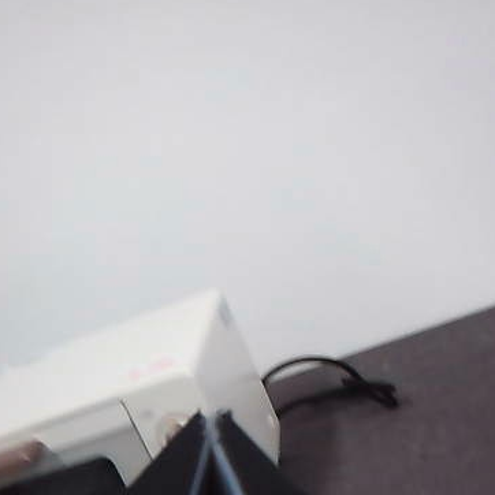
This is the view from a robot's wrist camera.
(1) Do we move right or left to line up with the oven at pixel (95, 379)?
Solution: left
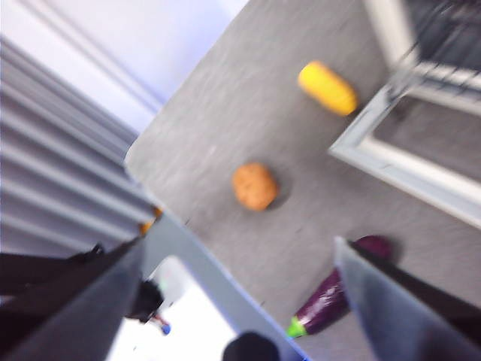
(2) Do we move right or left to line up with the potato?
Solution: right
